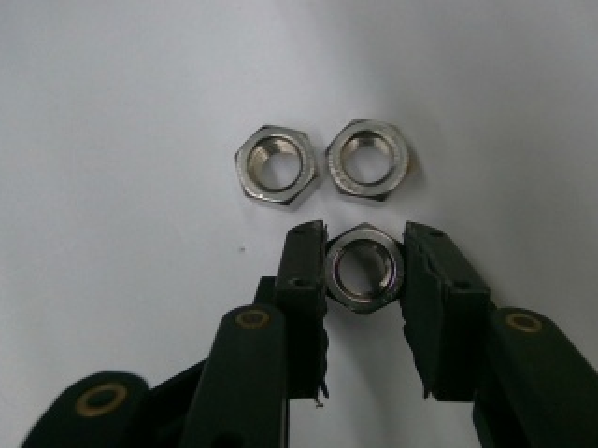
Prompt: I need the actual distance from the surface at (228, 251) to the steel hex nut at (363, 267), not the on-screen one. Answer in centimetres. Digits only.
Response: 4.4

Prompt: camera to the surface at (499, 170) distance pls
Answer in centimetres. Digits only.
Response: 11.5

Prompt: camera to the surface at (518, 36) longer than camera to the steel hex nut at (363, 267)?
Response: yes

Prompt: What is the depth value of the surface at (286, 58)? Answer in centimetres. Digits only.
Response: 12.7

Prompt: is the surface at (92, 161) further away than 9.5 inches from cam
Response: no

